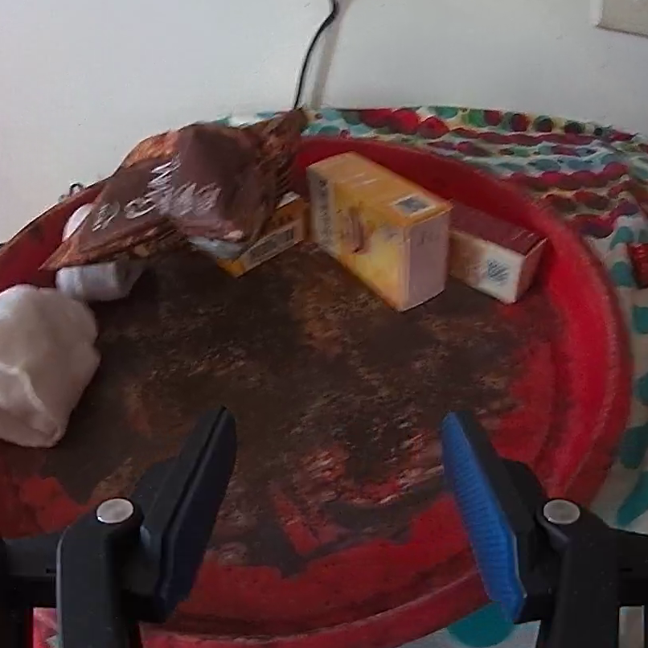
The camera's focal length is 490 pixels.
**Question:** Gust hitting the rusty red tray near (x=586, y=292) on its centre-facing side: would it move right or left in the photo?
**Answer:** right

**Question:** Which vertical edge of the picture, left or right, is nearest to the red-and-white box near (x=494, y=252)?
**Answer:** right

